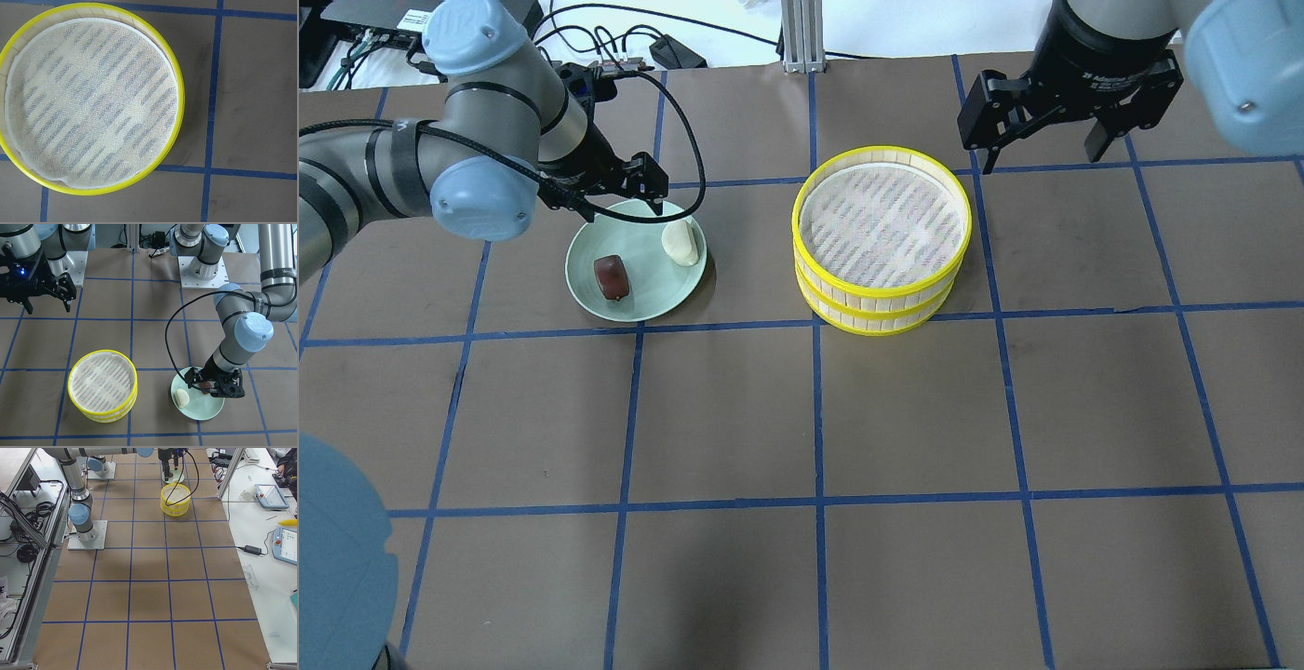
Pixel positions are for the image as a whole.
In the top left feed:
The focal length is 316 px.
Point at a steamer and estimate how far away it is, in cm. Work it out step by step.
Location: (179, 116)
Endpoints: (86, 3), (86, 195)
Apparent size = 195 − 3 = 192 px
Physical size ≈ 21.8 cm
Distance from the camera = focal length × physical size / apparent size = 316 × 21.8 / 192 = 35.9 cm
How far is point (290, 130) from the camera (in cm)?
47.5
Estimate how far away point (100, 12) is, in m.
0.36
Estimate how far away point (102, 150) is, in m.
0.39
